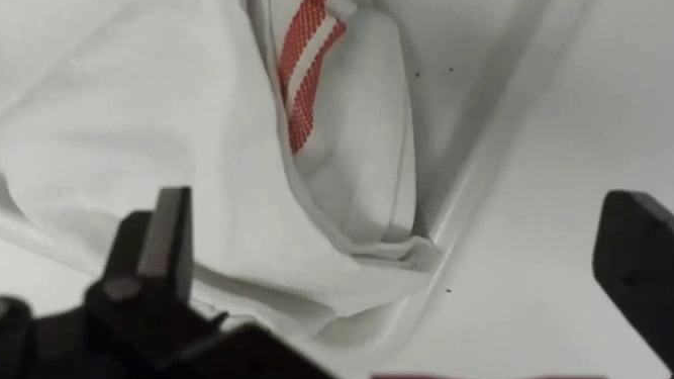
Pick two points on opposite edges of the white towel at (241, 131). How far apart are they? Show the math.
Physical size ≈ 16.1 cm
Edge pixels: (128, 4), (392, 301)
Apparent size = sqrt((392 - 128)^2 + (301 - 4)^2) = 397 px
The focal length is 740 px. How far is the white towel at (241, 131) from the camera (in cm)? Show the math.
Depth = focal length * physical size / apparent size = 740 * 16.1 / 397 = 30.0 cm
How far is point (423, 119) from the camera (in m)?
0.320
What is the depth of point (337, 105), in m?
0.298
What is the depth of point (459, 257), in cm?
33.6
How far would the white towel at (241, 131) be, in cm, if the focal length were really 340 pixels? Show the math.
Depth = focal length * physical size / apparent size = 340 * 16.1 / 397 = 13.8 cm
